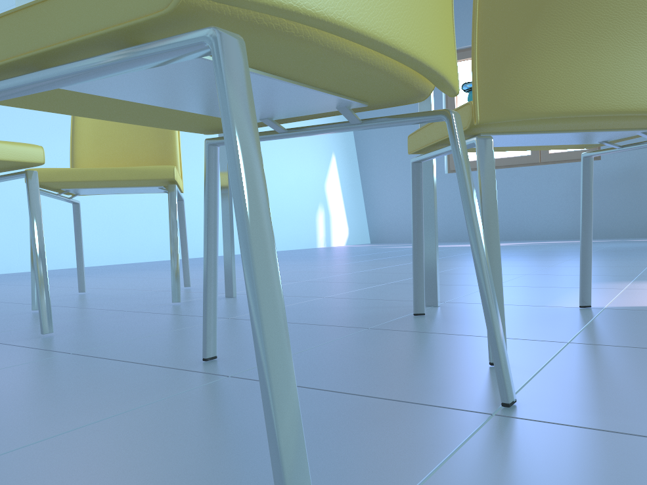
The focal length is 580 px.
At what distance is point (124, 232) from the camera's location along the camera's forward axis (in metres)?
4.00

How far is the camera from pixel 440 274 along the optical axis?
88.0 inches

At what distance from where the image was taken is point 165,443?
0.53 m

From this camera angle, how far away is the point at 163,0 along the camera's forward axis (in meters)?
0.36

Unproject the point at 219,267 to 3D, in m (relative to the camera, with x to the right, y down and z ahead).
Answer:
(-0.57, 0.14, 3.18)

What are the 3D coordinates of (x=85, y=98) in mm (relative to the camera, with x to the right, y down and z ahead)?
(-246, -149, 603)

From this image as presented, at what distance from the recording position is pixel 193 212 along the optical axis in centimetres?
450

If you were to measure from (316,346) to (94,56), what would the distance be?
64 centimetres

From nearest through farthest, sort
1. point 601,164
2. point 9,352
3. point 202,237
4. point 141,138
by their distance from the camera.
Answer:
point 9,352, point 141,138, point 202,237, point 601,164

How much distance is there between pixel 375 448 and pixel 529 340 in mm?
519

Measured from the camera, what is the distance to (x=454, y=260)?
304cm

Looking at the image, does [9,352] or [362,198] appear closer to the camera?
[9,352]

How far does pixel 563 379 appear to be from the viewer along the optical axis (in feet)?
2.30

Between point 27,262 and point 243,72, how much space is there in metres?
3.56

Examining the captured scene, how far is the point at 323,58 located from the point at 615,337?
0.72 m

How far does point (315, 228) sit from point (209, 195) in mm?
4914

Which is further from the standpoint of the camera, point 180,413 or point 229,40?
point 180,413

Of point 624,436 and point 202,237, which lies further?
point 202,237

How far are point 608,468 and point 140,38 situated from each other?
472 mm

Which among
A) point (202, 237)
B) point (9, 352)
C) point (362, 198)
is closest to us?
point (9, 352)

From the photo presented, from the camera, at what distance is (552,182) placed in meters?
5.50

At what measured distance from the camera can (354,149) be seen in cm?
661

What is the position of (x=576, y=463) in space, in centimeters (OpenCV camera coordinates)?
(20, 17, 46)
